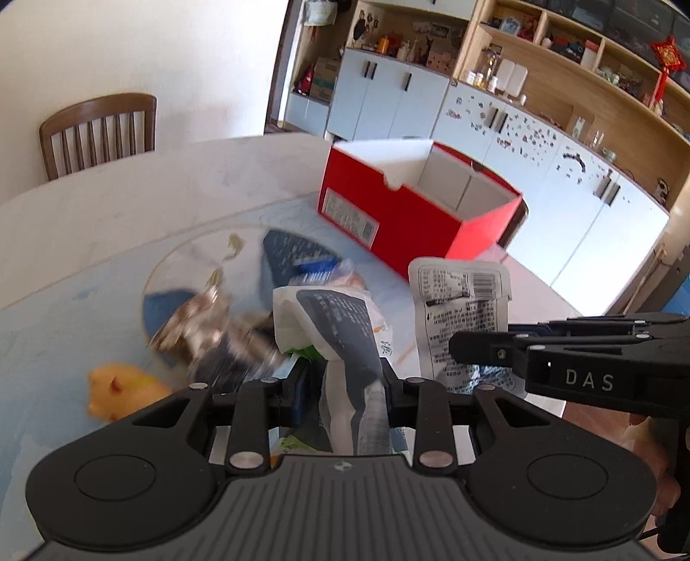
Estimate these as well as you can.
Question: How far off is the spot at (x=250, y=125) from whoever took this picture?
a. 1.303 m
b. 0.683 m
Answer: a

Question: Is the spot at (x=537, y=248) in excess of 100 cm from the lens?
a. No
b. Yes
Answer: b

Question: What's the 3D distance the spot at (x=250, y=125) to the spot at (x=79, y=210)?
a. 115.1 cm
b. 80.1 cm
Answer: a

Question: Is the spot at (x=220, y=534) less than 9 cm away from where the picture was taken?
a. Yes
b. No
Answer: a

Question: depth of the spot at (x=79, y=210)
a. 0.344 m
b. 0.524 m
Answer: a

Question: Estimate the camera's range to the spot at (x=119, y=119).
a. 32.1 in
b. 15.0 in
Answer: a

